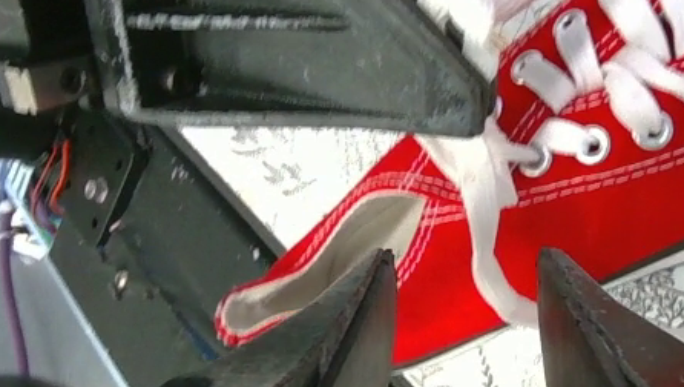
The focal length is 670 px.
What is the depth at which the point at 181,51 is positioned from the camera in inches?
6.58

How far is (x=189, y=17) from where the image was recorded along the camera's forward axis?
15.4 centimetres

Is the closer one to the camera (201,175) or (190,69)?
(190,69)

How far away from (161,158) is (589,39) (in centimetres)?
27.8

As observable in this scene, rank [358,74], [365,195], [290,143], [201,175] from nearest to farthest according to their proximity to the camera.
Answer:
[358,74] → [365,195] → [290,143] → [201,175]

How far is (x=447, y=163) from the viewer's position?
0.17m

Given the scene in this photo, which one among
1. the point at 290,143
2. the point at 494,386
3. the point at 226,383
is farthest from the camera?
the point at 290,143

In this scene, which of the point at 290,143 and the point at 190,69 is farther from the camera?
the point at 290,143

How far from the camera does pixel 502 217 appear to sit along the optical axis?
0.18m

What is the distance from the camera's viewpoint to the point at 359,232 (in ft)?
0.70

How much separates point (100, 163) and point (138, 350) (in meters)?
0.11

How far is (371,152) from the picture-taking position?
0.941ft

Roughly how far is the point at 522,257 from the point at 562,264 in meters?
0.06

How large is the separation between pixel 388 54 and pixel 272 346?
75 mm

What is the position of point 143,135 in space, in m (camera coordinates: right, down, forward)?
(-0.109, -0.033, 0.402)

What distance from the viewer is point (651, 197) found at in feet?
0.54

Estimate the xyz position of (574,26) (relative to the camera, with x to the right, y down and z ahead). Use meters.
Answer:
(0.062, -0.044, 0.168)

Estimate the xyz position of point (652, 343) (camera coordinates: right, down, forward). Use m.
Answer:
(0.042, 0.021, 0.085)

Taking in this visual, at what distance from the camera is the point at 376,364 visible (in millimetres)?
123

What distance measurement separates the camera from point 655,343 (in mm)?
85

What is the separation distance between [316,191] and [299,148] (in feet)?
0.08

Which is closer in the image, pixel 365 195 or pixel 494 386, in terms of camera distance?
pixel 365 195

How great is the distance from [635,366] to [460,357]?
0.18 meters
